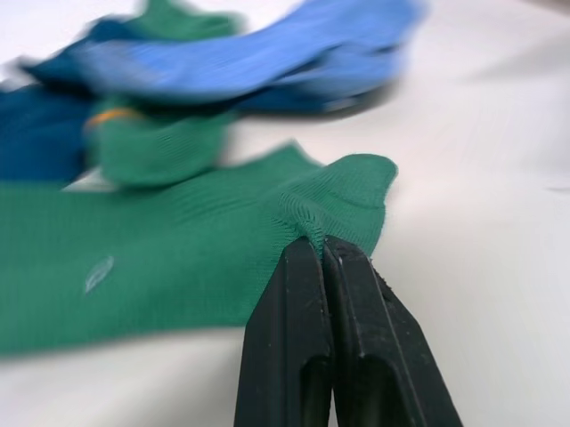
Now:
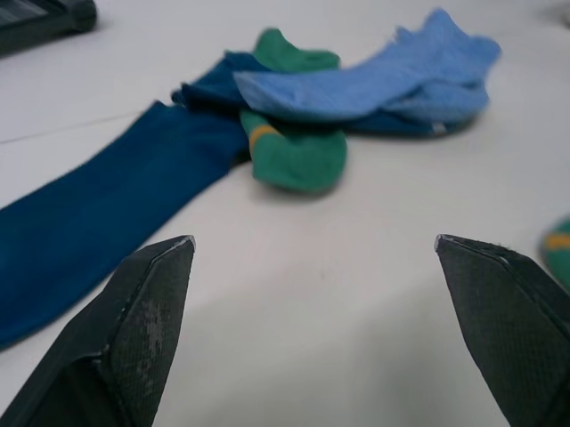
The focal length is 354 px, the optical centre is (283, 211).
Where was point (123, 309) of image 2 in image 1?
on the gripper
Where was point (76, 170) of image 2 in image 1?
out of view
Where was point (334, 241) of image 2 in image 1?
hidden
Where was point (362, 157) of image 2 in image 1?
[253, 141]
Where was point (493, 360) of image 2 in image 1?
on the gripper
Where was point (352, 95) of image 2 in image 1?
[245, 66]
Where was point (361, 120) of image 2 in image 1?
[249, 96]
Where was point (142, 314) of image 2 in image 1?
on the gripper
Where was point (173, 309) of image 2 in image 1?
on the gripper
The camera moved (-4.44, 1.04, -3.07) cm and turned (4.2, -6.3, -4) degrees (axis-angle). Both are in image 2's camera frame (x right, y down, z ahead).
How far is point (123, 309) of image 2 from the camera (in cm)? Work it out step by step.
Match in image 1: it moves with the camera, so can't triangulate
Estimated depth ≈ 6.1 cm
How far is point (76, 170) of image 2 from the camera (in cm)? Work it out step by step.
Match in image 1: out of view, so can't triangulate
Estimated depth ≈ 21.5 cm
